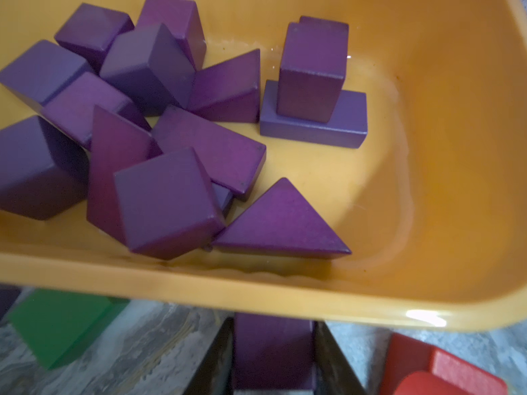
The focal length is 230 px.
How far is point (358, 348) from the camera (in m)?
0.107
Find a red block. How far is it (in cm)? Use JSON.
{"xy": [412, 356], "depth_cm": 9.1}
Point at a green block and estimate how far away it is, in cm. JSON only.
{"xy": [60, 321], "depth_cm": 9.2}
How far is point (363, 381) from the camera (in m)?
0.103
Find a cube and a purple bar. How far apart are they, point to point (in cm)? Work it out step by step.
Cube: at (26, 164), depth: about 9.5 cm
Purple bar: at (273, 342), depth: about 7.9 cm
Offset in the image plane: about 12.0 cm
Depth offset = 9.5 - 7.9 = 1.6 cm
Distance = sqrt(offset in the image plane^2 + depth offset^2) = sqrt(12.0^2 + 1.6^2) = 12.1 cm
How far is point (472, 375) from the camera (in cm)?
8.1
